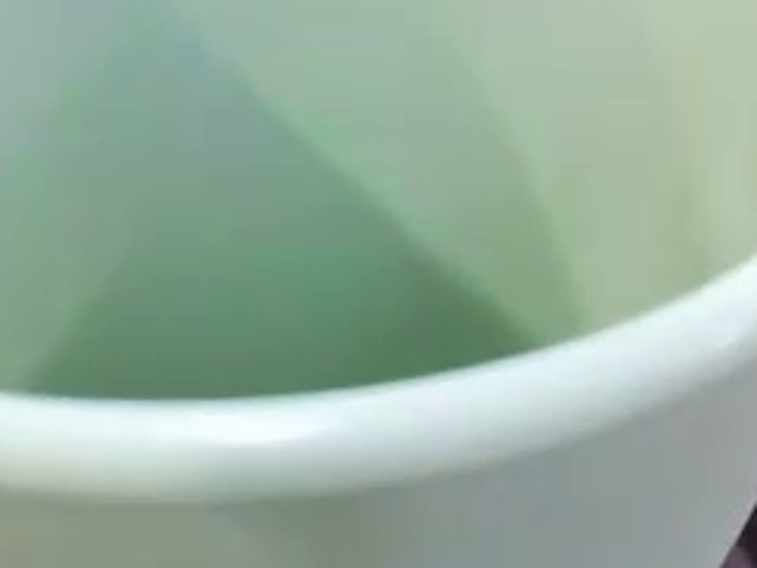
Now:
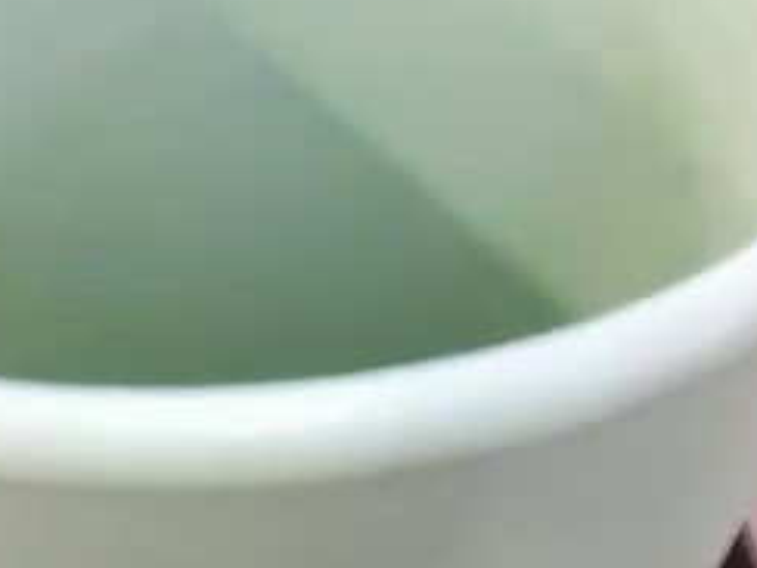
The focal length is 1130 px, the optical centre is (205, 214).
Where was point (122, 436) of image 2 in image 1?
on the gripper
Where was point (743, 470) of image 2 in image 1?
on the gripper
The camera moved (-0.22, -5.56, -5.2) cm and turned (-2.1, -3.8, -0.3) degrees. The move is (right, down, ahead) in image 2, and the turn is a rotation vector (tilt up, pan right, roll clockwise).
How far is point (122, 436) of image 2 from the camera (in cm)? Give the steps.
In image 1: it moves with the camera, so can't triangulate
Depth ~ 4.8 cm
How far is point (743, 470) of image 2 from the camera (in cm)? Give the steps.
In image 1: it moves with the camera, so can't triangulate
Depth ~ 6.1 cm
